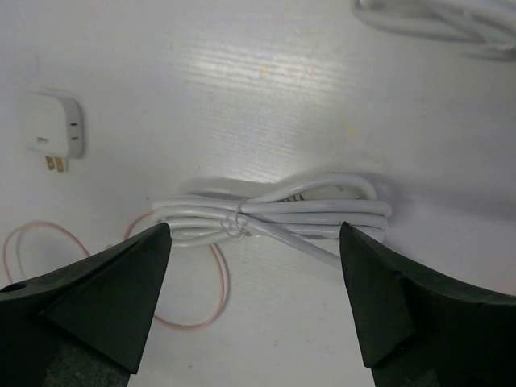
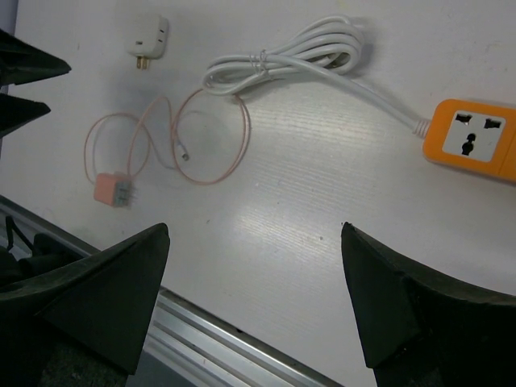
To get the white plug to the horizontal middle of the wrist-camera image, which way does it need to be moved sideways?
Right
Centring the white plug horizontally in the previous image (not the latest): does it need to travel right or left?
Right
